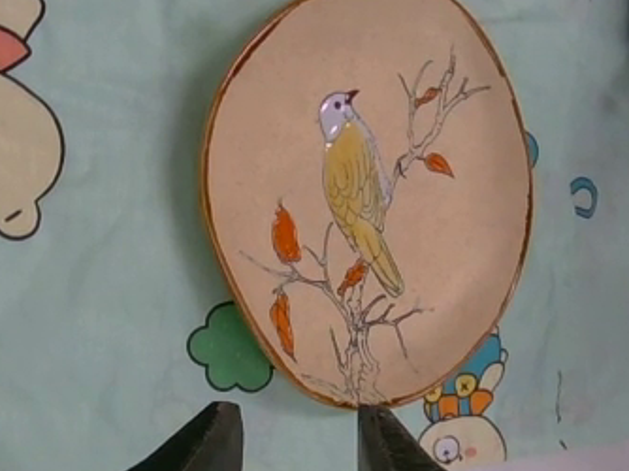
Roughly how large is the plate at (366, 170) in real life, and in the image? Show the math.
True span ≈ 19.4 cm
Opposite edges: (293, 3), (449, 373)
Span in pixels = √((449 - 293)² + (373 - 3)²) = 402 px
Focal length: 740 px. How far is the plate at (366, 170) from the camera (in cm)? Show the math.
Distance from the camera = focal length × true span / span in pixels = 740 × 19.4 / 402 = 35.7 cm
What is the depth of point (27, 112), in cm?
26.6
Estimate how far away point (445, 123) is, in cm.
38.0
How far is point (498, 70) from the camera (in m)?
0.377
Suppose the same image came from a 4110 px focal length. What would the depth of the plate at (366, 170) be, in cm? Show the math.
Distance from the camera = focal length × true span / span in pixels = 4110 × 19.4 / 402 = 198.3 cm
